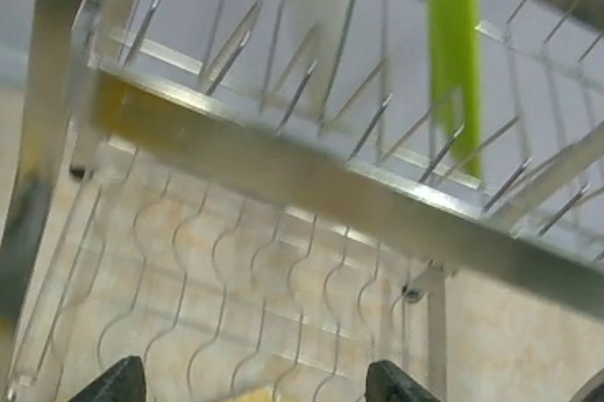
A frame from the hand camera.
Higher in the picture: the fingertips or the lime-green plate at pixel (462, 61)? The lime-green plate at pixel (462, 61) is higher in the picture.
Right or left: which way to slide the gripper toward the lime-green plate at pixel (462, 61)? I'm going with right.
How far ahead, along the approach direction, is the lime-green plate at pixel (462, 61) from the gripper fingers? About 19.2 cm, forward only.
